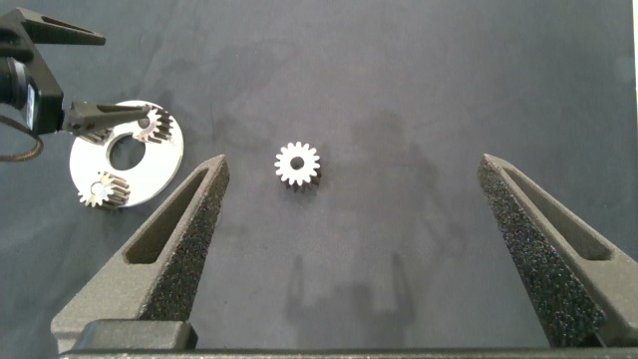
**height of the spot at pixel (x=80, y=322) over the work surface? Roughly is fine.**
30 cm

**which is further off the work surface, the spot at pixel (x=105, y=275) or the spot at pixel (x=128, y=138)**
the spot at pixel (x=105, y=275)

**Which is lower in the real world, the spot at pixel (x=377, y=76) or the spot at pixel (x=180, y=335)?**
the spot at pixel (x=377, y=76)

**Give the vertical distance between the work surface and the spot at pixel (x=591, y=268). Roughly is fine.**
29 cm

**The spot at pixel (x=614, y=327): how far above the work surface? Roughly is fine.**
29 cm

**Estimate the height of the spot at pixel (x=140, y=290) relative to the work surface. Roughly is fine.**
29 cm

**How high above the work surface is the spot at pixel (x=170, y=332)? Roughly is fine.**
30 cm

